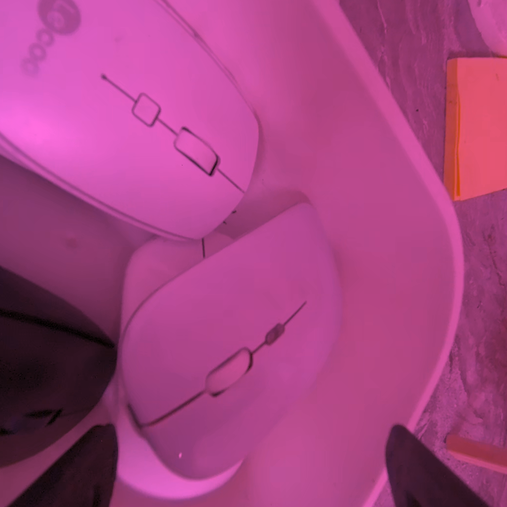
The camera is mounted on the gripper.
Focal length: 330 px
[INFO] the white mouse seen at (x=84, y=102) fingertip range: 10.0cm
